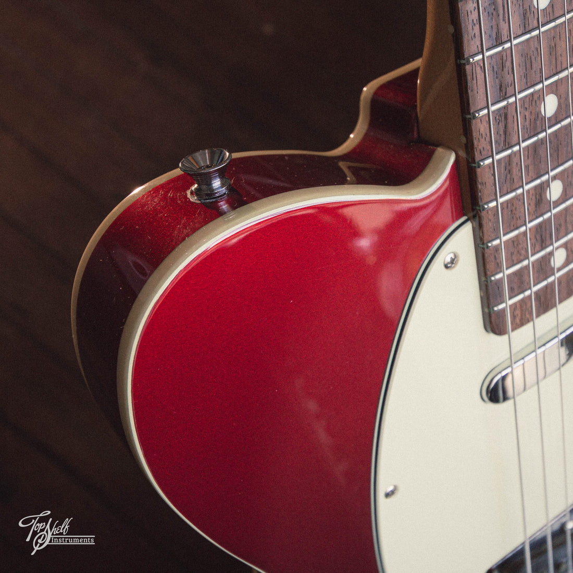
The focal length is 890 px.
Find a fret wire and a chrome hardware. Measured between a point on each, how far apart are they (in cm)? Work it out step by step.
Fret wire: pixel (521, 95), depth ≈ 25.5 cm
Chrome hardware: pixel (211, 179), depth ≈ 24.3 cm
Offset in the image plane ≈ 9.1 cm
Depth offset = 25.5 − 24.3 = 1.2 cm
Distance = √(offset in the image plane² + depth offset²) = √(9.1² + 1.2²) = 9.2 cm
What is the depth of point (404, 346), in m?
0.270
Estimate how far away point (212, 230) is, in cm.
23.6
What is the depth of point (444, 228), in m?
0.265
